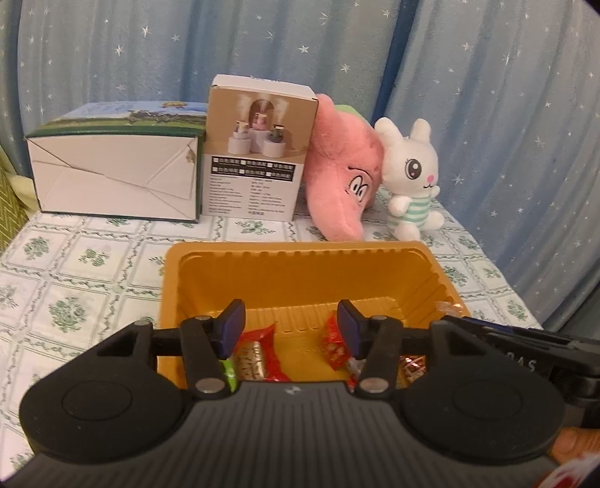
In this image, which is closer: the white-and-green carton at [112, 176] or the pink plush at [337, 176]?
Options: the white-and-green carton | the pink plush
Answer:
the white-and-green carton
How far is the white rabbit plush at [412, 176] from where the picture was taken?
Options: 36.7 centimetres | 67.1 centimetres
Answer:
36.7 centimetres
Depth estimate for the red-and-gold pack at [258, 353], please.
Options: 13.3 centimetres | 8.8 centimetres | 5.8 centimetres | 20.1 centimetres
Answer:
20.1 centimetres
